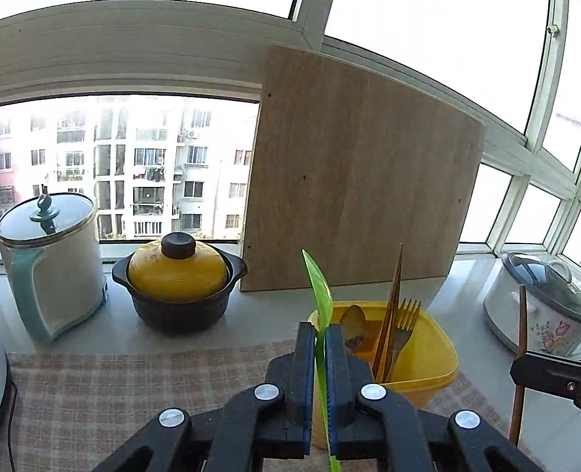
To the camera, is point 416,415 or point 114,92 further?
point 114,92

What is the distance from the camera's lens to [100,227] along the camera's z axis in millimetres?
518

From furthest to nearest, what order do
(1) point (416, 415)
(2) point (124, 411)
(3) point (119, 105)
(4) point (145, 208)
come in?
(4) point (145, 208) > (3) point (119, 105) > (2) point (124, 411) > (1) point (416, 415)

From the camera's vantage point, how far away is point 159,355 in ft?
1.165

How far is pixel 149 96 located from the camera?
449 millimetres

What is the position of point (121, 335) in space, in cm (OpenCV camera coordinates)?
(-24.5, 13.6, 36.9)

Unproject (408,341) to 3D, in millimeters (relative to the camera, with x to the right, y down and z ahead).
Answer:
(138, 124, 323)

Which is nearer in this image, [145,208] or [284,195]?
[284,195]

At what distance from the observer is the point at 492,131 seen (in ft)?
2.158

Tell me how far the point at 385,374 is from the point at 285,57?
0.458 m

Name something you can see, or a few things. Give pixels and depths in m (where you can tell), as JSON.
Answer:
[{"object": "yellow-lidded black pot", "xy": [180, 284], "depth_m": 0.371}, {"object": "green plastic spoon", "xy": [317, 284]}, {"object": "white kettle", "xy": [52, 265]}]

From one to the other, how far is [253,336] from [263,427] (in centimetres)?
38.1

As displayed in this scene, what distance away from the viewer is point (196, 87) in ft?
1.408

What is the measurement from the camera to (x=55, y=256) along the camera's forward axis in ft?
0.970

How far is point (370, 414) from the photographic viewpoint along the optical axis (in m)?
0.069

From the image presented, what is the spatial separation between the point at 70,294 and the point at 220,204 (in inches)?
13.37

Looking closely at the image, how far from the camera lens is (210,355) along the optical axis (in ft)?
1.239
